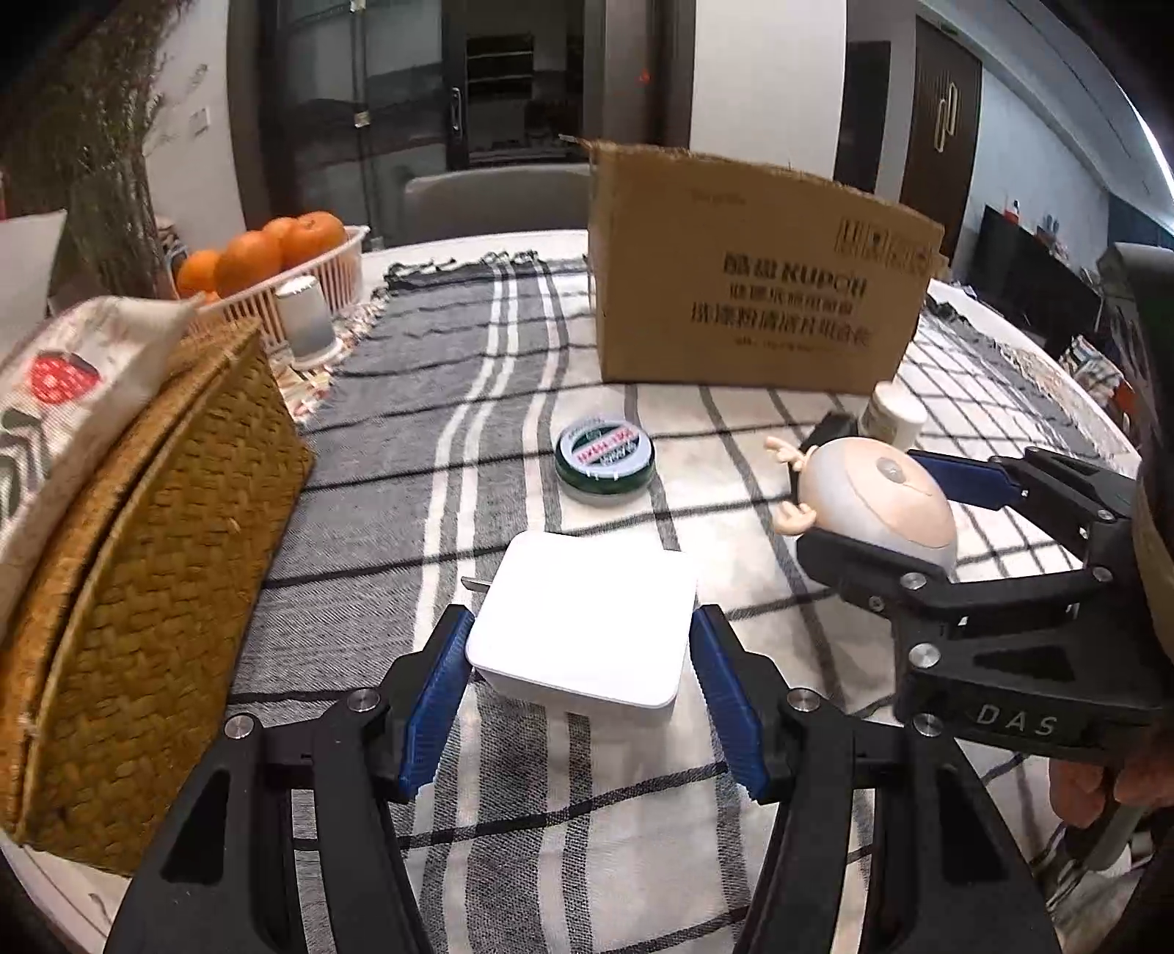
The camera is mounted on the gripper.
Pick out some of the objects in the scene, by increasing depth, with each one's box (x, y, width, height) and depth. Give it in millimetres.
white cylindrical bottle: [858, 381, 69, 70], 216 mm
brown cardboard box: [589, 143, 354, 251], 226 mm
orange fruit: [214, 231, 68, 67], 276 mm
white cylindrical bottle: [274, 275, 66, 96], 290 mm
orange fruit: [282, 211, 64, 58], 318 mm
orange fruit: [262, 216, 34, 28], 324 mm
white plastic basket: [189, 226, 180, 126], 363 mm
gray chair: [396, 164, 194, 80], 609 mm

